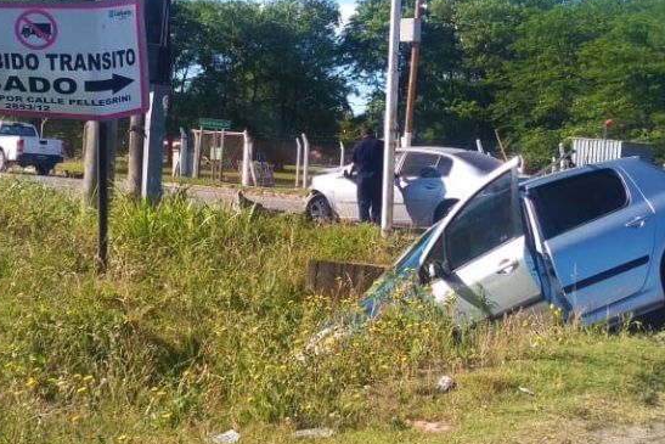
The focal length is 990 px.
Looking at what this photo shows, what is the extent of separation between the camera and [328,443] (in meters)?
5.18

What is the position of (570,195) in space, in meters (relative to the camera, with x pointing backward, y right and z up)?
(-8.06, 1.93, 0.22)

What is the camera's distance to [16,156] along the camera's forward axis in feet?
97.6

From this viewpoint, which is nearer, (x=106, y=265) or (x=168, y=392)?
(x=168, y=392)

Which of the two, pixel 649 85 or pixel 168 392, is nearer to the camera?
pixel 168 392

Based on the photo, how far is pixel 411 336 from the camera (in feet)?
22.5

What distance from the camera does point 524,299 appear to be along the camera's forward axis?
7495 millimetres

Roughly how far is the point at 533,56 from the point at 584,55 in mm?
3283

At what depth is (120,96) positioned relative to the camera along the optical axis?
8.72 meters

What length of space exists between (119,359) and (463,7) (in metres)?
46.7

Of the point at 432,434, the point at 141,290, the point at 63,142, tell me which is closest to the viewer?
the point at 432,434

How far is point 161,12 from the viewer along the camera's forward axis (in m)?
11.2

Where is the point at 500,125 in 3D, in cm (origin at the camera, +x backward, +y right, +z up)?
(-4897, 831, 477)

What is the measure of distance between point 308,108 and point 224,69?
4.82m

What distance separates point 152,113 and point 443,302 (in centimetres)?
513

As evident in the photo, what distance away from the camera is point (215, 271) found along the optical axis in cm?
912

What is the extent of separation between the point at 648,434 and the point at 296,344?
2548 millimetres

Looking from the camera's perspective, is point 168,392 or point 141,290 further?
point 141,290

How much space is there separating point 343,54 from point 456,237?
4517cm

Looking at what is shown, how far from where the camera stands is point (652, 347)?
679 cm

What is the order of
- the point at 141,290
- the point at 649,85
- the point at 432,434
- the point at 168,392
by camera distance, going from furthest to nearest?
the point at 649,85 → the point at 141,290 → the point at 168,392 → the point at 432,434

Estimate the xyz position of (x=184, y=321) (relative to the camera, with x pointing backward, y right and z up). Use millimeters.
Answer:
(-7834, -1172, -784)

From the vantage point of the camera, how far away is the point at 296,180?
33112 millimetres
